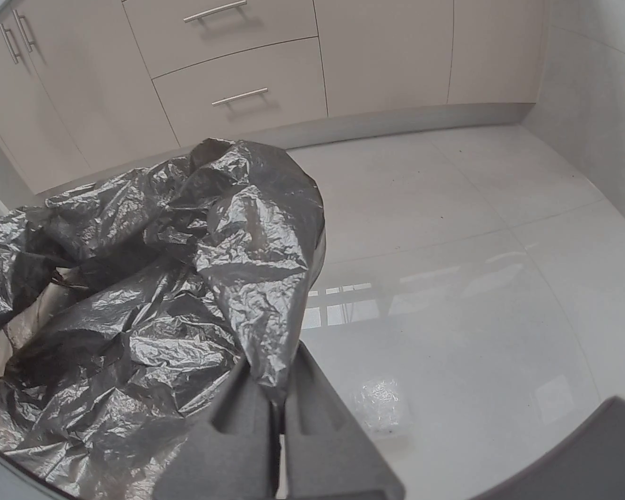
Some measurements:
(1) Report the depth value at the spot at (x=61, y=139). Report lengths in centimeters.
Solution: approx. 49.2 cm
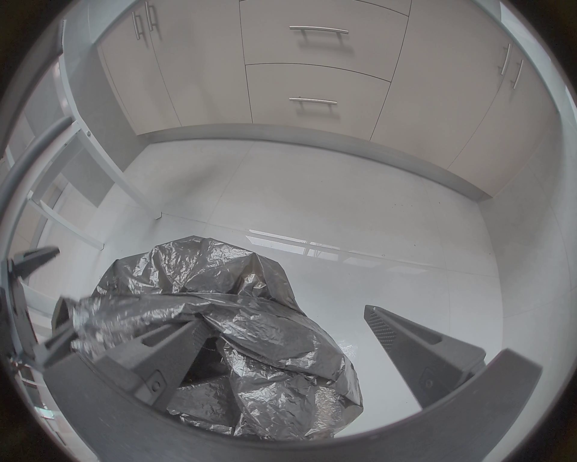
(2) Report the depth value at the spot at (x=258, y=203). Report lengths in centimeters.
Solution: approx. 48.1 cm
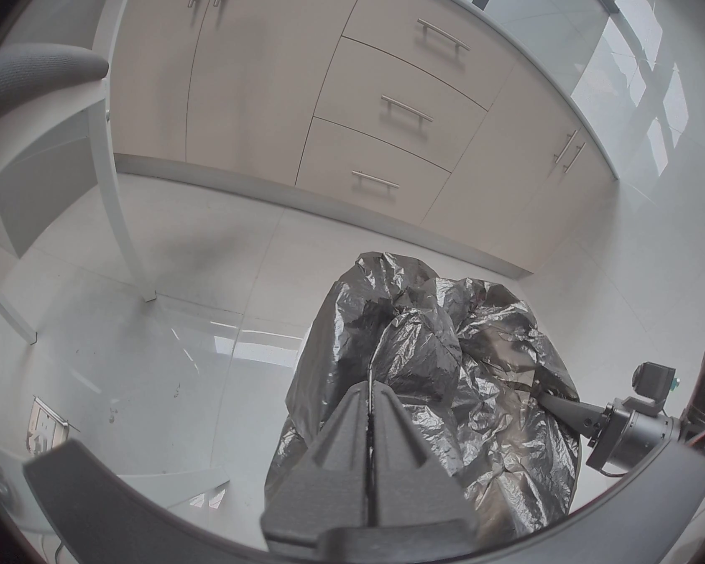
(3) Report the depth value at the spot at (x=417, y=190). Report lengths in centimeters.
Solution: approx. 65.0 cm
